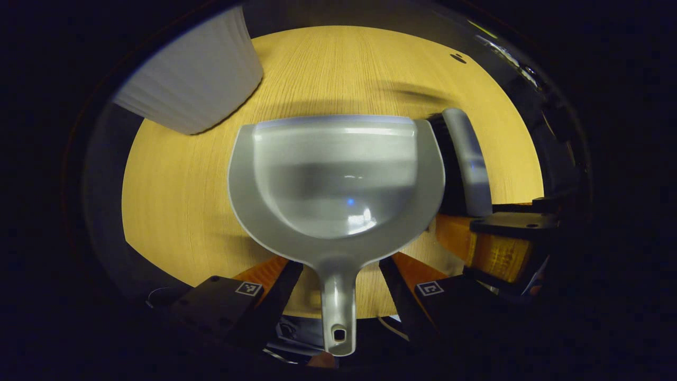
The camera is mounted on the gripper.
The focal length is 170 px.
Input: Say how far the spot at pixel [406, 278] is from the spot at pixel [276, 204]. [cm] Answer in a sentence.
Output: They're about 11.9 cm apart.
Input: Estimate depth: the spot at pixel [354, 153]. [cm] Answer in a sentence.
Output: The camera is 13.5 cm from the spot at pixel [354, 153].
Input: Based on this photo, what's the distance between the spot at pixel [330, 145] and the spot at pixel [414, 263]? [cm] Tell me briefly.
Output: Looks like 12.3 cm.
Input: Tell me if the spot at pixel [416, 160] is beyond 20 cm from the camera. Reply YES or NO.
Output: NO
